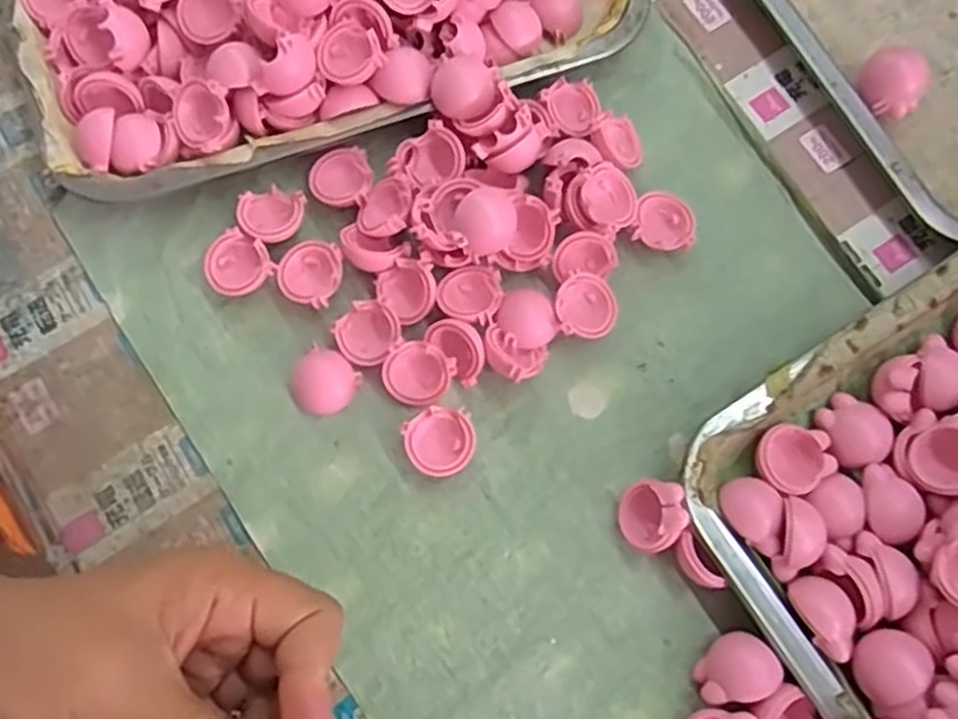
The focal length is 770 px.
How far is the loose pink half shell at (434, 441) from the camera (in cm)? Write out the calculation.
Opposite edges: (402, 441), (476, 441)
Actual size ≈ 3.2 cm
Size in pixels = 476 − 402 = 74 px
Depth = focal length × actual size / size in pixels = 770 × 3.2 / 74 = 33.3 cm
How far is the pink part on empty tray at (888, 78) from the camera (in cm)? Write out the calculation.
Opposite edges: (855, 82), (930, 82)
Actual size ≈ 3.6 cm
Size in pixels = 930 − 855 = 75 px
Depth = focal length × actual size / size in pixels = 770 × 3.6 / 75 = 37.0 cm
